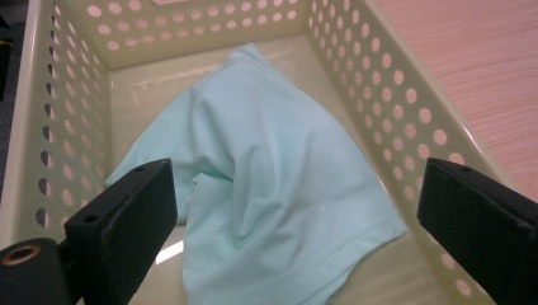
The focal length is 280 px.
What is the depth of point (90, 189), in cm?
16.6
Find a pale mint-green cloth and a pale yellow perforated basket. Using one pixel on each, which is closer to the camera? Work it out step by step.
Pale mint-green cloth: at (288, 212), depth ≈ 15.1 cm
Pale yellow perforated basket: at (114, 55), depth ≈ 24.2 cm
Compare the depths: 15.1 < 24.2
Closer: pale mint-green cloth
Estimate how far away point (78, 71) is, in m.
0.19
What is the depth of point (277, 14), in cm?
26.0
